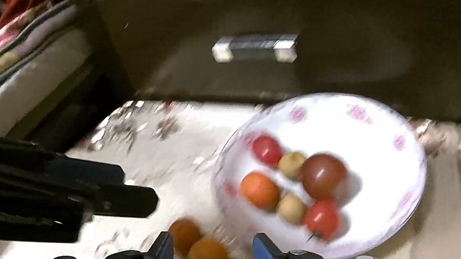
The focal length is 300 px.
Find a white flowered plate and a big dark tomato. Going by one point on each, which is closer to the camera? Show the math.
White flowered plate: pixel (402, 207), depth ≈ 19.0 cm
Big dark tomato: pixel (323, 175), depth ≈ 21.9 cm
Comparison: 19.0 < 21.9
Closer to the camera: white flowered plate
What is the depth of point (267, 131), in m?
0.307
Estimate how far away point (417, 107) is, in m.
0.258
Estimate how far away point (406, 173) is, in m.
0.212
